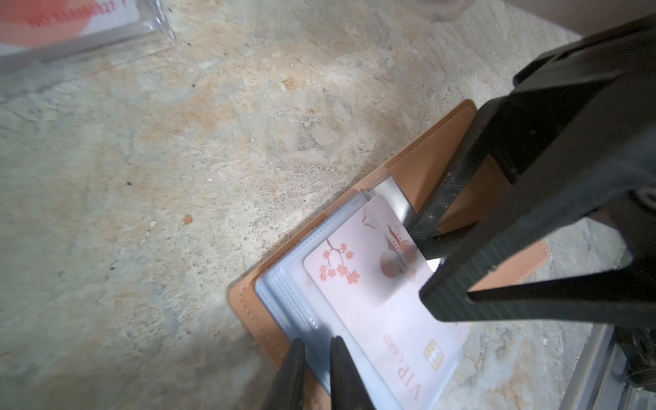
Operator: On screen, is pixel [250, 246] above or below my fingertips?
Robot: above
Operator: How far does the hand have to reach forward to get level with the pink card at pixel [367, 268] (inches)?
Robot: 1.0 inches
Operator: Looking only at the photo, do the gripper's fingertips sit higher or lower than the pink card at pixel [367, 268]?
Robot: lower
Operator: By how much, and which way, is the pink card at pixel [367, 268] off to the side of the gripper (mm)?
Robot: right: 24 millimeters
